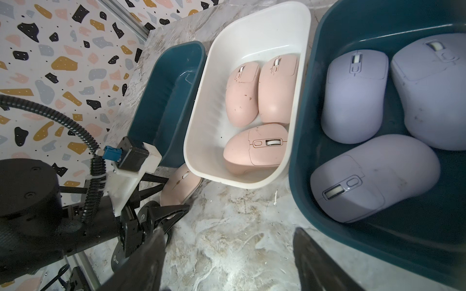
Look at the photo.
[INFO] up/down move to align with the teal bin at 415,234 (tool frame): down: 4.8 cm
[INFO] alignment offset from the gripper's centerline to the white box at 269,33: right: 6.3 cm / up: 12.0 cm
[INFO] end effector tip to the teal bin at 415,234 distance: 18.0 cm
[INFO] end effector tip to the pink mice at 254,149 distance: 13.6 cm
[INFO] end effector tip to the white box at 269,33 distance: 28.6 cm
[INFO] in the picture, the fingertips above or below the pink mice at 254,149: below
